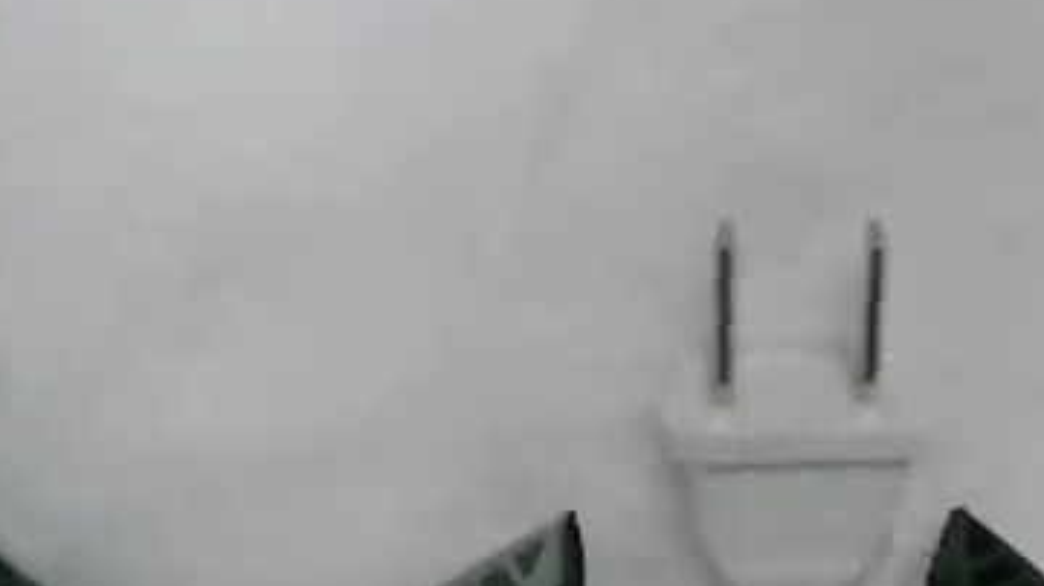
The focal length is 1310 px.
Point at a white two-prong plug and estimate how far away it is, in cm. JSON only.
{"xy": [787, 442], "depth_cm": 13.0}
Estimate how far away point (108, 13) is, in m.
0.121
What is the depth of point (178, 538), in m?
0.140
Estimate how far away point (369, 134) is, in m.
0.125
